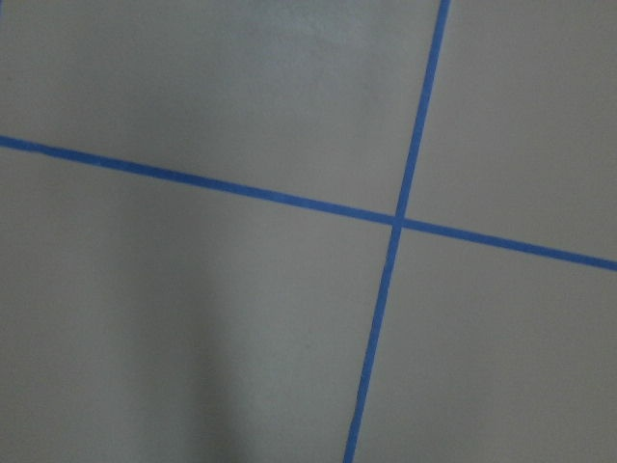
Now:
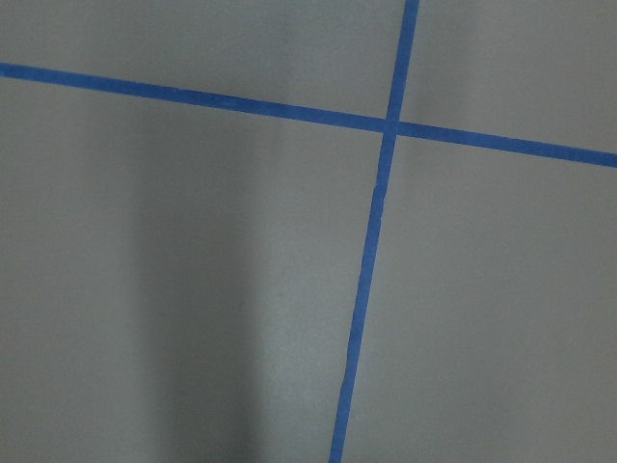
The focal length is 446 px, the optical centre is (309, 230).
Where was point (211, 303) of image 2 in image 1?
[230, 313]
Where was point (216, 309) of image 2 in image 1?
[234, 317]
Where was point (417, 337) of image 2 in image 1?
[398, 340]
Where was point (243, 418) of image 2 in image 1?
[253, 411]
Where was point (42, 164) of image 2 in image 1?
[89, 193]
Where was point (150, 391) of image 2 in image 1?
[174, 389]
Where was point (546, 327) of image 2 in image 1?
[498, 332]
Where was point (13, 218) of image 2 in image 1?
[58, 239]
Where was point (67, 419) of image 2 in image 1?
[96, 415]
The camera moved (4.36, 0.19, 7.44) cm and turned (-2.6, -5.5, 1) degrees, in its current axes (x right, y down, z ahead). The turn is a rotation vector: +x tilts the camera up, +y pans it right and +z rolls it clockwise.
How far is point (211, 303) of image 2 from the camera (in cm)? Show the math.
Match in image 1: (230, 313)
Lens distortion: small
Corrected for the turn = (230, 313) rotated by (2.6, 5.5, -1) degrees = (275, 292)
Shift in x = 275 - 211 = 64 px
Pixels from centre = 275 - 309 = -34 px
Depth = (focal length * move right - pixels from centre * move ahead) / shift = (446 * 4.36 - (-34) * 7.44) / 64 = (1944.56 - (-252.96)) / 64 = 2197.52 / 64 = 34.3 cm
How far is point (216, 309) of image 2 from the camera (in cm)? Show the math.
Match in image 1: (234, 317)
Lens distortion: small
Corrected for the turn = (234, 317) rotated by (2.6, 5.5, -1) degrees = (279, 296)
Shift in x = 279 - 216 = 63 px
Pixels from centre = 279 - 309 = -30 px
Depth = (focal length * move right - pixels from centre * move ahead) / shift = (446 * 4.36 - (-30) * 7.44) / 63 = (1944.56 - (-223.2)) / 63 = 2167.76 / 63 = 34.4 cm
